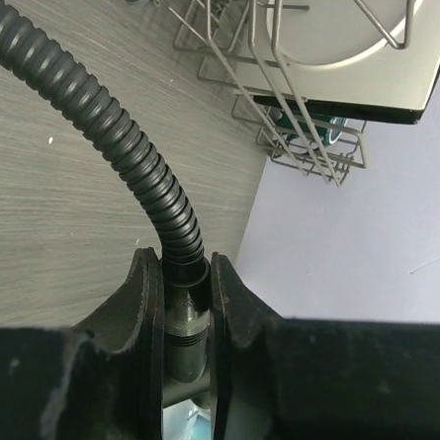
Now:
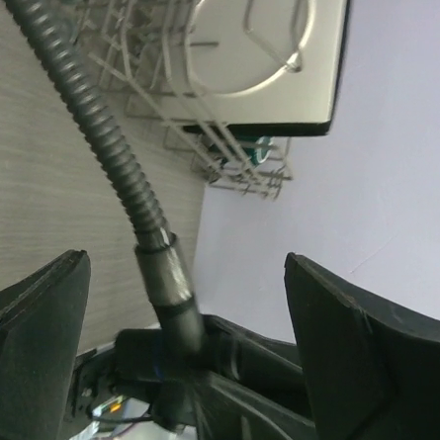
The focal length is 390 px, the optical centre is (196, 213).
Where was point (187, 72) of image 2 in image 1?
[274, 38]
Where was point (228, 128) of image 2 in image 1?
[306, 103]
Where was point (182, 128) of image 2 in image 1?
[253, 97]
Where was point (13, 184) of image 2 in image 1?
[77, 138]
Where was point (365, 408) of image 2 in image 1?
on the gripper
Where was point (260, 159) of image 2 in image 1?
[331, 140]
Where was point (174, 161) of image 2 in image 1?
[240, 131]
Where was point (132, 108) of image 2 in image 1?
[204, 71]
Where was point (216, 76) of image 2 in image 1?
[301, 45]
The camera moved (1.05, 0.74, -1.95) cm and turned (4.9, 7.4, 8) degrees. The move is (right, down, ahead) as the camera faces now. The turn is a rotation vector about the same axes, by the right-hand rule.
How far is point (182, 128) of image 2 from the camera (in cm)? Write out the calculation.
In image 1: (253, 97)
Lens distortion: small
Corrected for the turn = (253, 97) rotated by (-4.9, -7.4, -8) degrees = (188, 130)
Disparity in x = 188 - 182 = 6 px, too small to triangulate
Estimated depth ≈ 50.7 cm
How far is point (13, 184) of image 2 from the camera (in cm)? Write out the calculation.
In image 1: (77, 138)
Lens distortion: small
Corrected for the turn = (77, 138) rotated by (-4.9, -7.4, -8) degrees = (14, 191)
Disparity in y = 191 - 184 = 7 px, too small to triangulate
Estimated depth ≈ 35.2 cm
